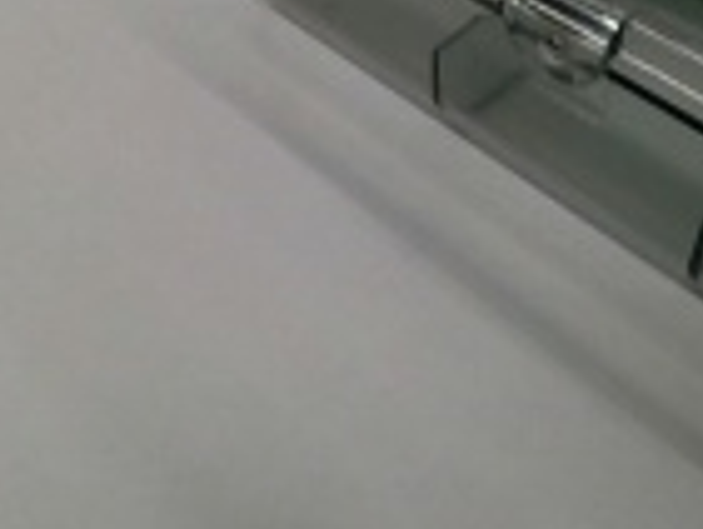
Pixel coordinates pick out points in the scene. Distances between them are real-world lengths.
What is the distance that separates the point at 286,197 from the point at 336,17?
0.04 metres

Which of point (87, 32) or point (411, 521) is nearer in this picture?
point (411, 521)

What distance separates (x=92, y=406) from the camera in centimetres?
19.1

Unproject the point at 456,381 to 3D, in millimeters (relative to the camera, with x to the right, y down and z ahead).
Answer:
(18, 20, 190)

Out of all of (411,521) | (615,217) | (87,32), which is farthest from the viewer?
(87,32)

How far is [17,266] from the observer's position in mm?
210

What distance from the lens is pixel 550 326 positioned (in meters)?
0.20

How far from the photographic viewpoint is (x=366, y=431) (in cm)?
18.5

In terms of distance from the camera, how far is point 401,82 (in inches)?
8.80

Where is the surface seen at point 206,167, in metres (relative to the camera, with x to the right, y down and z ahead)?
(-0.030, -0.020, 0.221)

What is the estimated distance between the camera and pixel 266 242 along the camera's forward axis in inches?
8.22

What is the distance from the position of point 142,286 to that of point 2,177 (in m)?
0.04

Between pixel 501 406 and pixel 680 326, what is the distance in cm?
3.6

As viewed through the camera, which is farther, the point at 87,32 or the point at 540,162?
the point at 87,32

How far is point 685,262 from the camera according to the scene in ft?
0.62

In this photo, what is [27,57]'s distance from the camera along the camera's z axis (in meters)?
0.24

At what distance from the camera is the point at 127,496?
0.592 feet

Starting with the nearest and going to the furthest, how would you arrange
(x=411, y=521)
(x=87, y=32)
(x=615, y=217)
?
(x=411, y=521) → (x=615, y=217) → (x=87, y=32)

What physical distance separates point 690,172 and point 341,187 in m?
0.07

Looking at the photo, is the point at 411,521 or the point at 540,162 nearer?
the point at 411,521

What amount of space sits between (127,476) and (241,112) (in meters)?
0.08

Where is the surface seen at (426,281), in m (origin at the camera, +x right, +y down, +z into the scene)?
(0.013, 0.003, 0.202)

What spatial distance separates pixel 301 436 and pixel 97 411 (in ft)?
0.12
